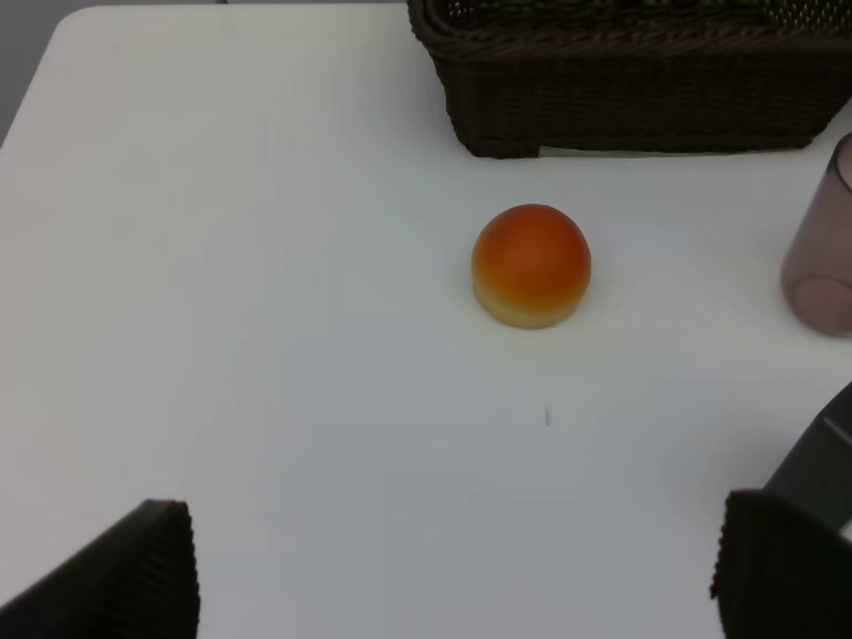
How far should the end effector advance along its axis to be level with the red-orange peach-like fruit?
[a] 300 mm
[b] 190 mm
[a]
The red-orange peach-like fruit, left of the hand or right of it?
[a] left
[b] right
[b]
